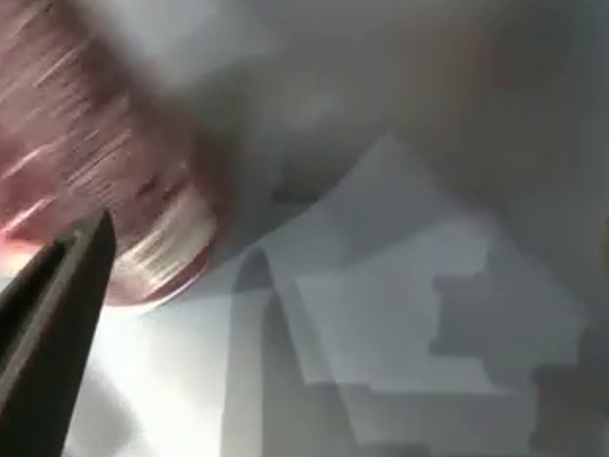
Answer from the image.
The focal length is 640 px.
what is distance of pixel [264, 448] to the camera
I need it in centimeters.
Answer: 18.9 cm.
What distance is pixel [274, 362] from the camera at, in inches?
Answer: 7.8 in.
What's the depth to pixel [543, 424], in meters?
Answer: 0.187 m.
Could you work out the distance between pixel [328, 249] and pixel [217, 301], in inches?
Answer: 1.6 in.
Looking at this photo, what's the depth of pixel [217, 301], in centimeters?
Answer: 20.8 cm.
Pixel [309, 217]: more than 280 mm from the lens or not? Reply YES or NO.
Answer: NO.
